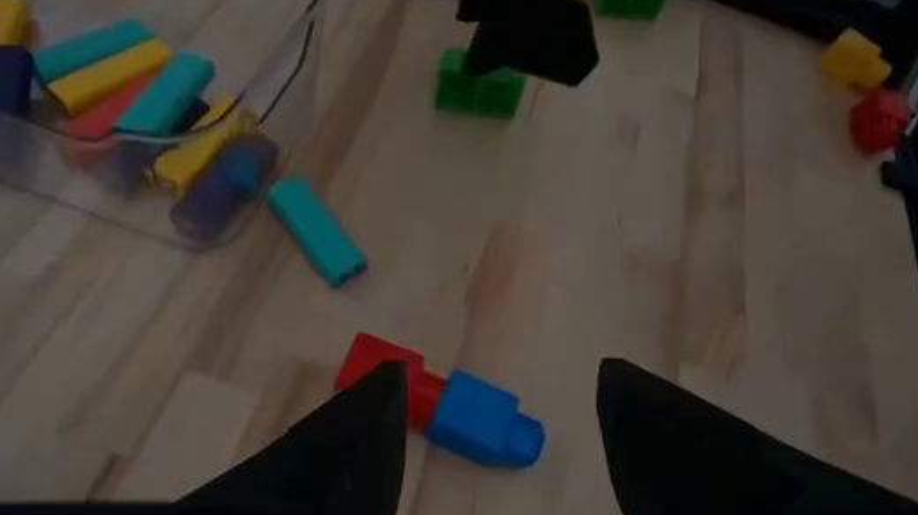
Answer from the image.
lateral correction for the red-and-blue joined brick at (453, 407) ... Left
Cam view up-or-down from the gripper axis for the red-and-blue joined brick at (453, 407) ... Down
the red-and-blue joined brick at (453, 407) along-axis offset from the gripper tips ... 15.4 cm
